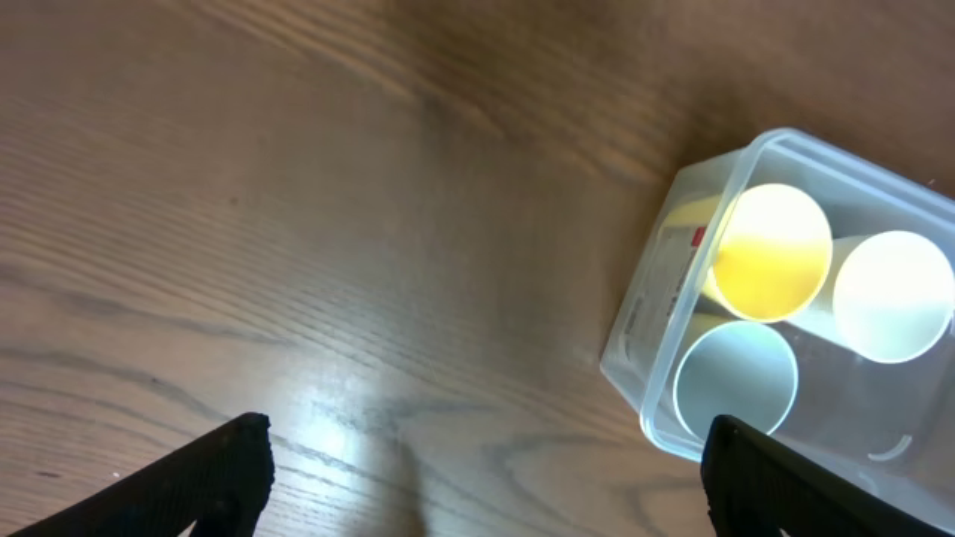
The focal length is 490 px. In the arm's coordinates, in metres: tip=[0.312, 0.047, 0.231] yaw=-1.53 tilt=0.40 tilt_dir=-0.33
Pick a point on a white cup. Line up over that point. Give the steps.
White cup: at (881, 308)
Going straight down, the gripper lands at: (426, 287)
Offset right in the picture ≈ 0.261 m
Offset up in the picture ≈ -0.003 m
Picture right, in the arm's axes = (cos(yaw), sin(yaw)) = (cos(-1.53), sin(-1.53)) = (0.041, -0.999)
Picture up, in the arm's axes = (-sin(yaw), cos(yaw)) = (0.999, 0.041)
Move = offset right * picture right + offset up * picture up = 0.261 * (0.041, -0.999) + (-0.003) * (0.999, 0.041) = (0.008, -0.261) m
Target = tip + move = (0.312, 0.047) + (0.008, -0.261) = (0.320, -0.214) m
Length of the move = sqrt(0.008^2 + (-0.261)^2) = 0.261 m
Lined up already (within 0.02 m)? 0.261 >= 0.02, so no
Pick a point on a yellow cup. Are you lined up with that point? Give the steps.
Yellow cup: at (767, 273)
Going straight down, the gripper lands at: (426, 287)
Offset right in the picture ≈ 0.203 m
Offset up in the picture ≈ 0.016 m
Picture right, in the arm's axes = (cos(yaw), sin(yaw)) = (cos(-1.53), sin(-1.53)) = (0.041, -0.999)
Picture up, in the arm's axes = (-sin(yaw), cos(yaw)) = (0.999, 0.041)
Move = offset right * picture right + offset up * picture up = 0.203 * (0.041, -0.999) + 0.016 * (0.999, 0.041) = (0.024, -0.202) m
Target = tip + move = (0.312, 0.047) + (0.024, -0.202) = (0.336, -0.155) m
Length of the move = sqrt(0.024^2 + (-0.202)^2) = 0.203 m
Lined up (within 0.02 m)? 0.203 >= 0.02, so no
